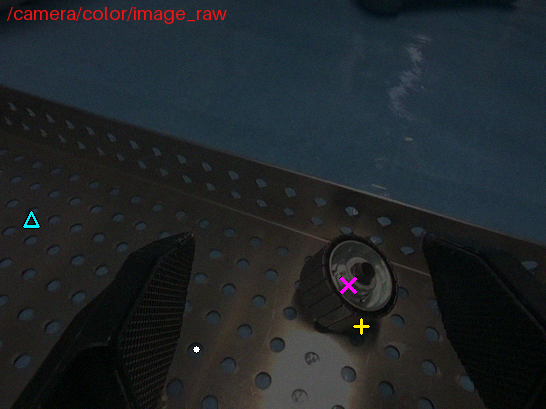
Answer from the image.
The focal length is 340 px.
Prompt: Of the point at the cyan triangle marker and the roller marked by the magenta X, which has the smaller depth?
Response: The roller marked by the magenta X.

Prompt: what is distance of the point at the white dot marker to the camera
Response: 14.4 centimetres.

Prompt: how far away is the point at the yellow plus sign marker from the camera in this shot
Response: 15.1 centimetres.

